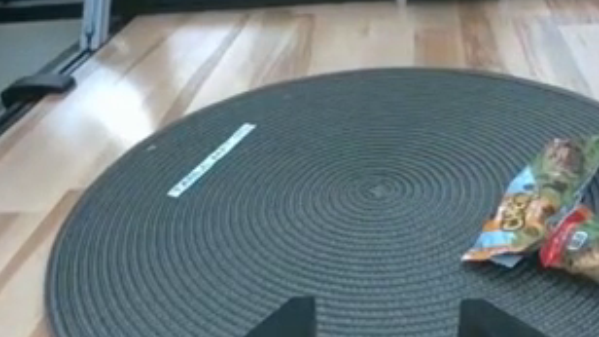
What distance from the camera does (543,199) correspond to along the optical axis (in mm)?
309

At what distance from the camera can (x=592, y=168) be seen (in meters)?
0.341

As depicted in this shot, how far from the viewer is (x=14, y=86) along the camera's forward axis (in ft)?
1.917

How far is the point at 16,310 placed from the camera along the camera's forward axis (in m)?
0.323

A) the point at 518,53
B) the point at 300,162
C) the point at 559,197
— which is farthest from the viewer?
the point at 518,53

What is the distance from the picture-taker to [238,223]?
0.363m

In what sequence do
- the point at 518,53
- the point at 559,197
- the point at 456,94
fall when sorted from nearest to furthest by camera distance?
the point at 559,197, the point at 456,94, the point at 518,53

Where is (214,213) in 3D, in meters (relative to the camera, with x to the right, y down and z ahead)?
(-0.049, 0.027, 0.374)

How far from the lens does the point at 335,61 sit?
57.3cm

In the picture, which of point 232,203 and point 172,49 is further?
point 172,49

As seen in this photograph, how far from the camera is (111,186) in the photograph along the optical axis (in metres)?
0.418

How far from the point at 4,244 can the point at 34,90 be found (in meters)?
0.248

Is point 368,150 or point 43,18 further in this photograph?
point 43,18

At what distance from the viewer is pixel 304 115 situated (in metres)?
0.474

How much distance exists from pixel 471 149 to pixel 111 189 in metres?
0.232

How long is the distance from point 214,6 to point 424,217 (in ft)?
1.638

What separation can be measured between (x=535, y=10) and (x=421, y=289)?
43.9cm

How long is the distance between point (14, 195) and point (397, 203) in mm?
255

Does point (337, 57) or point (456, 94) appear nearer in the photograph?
point (456, 94)

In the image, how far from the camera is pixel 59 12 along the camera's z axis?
80.3 cm

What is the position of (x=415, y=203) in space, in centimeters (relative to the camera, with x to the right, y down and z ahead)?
(6.6, 2.0, 35.8)

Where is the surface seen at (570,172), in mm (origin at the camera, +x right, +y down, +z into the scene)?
(144, 2, 330)

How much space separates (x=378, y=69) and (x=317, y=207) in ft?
0.686
